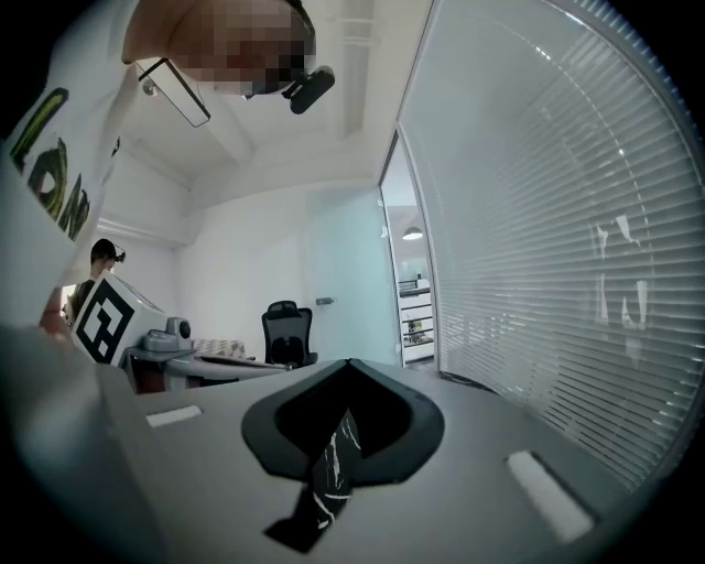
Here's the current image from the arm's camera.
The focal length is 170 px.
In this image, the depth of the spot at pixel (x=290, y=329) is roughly 155.5 centimetres.
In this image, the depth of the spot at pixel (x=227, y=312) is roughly 184.6 centimetres.
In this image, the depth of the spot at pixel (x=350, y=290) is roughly 186.2 centimetres.
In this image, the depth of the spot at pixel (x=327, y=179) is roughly 195.4 centimetres.
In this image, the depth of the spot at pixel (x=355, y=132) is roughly 203.2 centimetres.
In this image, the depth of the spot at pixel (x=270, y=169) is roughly 197.7 centimetres.
